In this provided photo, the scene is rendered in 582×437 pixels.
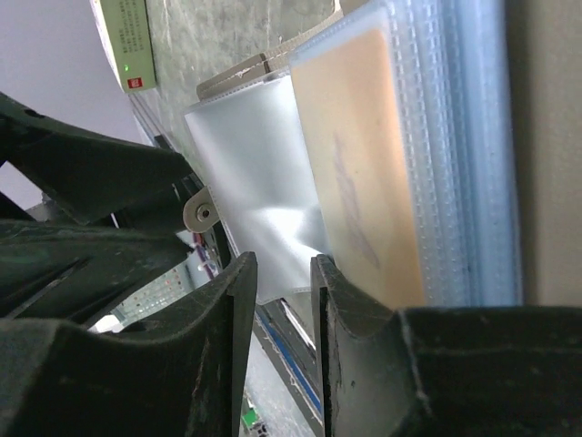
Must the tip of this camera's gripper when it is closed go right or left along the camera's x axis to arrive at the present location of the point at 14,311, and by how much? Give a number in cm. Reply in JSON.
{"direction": "left", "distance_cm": 9.4}

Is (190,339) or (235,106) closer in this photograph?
(190,339)

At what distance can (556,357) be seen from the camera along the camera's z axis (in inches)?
1.23

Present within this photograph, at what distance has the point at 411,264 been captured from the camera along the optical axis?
0.246 feet

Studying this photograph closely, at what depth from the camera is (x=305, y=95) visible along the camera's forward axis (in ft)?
0.324

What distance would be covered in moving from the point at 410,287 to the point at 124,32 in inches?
12.28

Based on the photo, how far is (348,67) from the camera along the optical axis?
73 mm

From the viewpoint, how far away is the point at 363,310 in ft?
0.273

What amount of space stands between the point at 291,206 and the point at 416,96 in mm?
90

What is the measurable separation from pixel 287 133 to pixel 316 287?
5.6cm

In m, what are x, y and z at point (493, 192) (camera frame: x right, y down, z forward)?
(0.034, -0.004, 0.063)

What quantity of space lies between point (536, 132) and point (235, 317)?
0.260 ft

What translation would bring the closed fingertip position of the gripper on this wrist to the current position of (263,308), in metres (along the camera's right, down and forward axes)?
(-0.025, 0.058, 0.141)

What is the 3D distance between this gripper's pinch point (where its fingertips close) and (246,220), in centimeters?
2.7

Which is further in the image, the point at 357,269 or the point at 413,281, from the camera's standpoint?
the point at 357,269

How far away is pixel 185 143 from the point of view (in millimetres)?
334

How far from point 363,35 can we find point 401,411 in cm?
6.0

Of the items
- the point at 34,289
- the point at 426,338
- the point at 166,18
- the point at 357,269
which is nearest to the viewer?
the point at 426,338

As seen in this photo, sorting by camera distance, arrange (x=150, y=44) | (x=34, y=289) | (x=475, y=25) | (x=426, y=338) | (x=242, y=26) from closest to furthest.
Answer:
(x=426, y=338), (x=475, y=25), (x=34, y=289), (x=242, y=26), (x=150, y=44)

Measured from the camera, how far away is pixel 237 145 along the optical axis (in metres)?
0.141

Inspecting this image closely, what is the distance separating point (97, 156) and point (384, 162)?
0.169 m

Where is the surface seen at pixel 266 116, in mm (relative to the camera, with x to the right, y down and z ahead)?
(-11, -36, 130)

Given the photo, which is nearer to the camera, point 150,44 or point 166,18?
point 166,18

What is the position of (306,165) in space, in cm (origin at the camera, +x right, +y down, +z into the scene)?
(0.3, -1.8, 13.0)

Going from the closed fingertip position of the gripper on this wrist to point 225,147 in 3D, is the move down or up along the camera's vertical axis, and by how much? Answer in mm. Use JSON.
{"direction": "up", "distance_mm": 44}

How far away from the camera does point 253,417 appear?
711mm

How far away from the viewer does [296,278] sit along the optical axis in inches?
6.39
